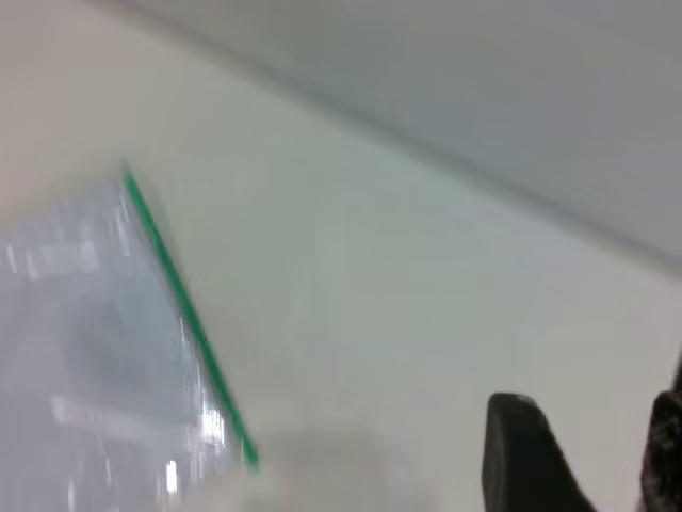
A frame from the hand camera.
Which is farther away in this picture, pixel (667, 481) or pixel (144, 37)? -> pixel (144, 37)
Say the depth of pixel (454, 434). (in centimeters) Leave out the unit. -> 63.9
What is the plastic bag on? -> A pale, whitish surface.
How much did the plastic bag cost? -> Can't tell from the photo.
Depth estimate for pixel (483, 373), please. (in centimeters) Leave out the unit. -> 66.2
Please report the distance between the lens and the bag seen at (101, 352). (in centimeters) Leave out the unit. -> 61.1
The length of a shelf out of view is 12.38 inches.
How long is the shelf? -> 12.38 inches
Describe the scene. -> A blurry view shows a clear plastic bag with a green strip along its edge, lying on a pale surface at the left. Dark gripper fingertips reach in at the lower right. A grey line runs diagonally across the upper part, with a greyer area beyond it.
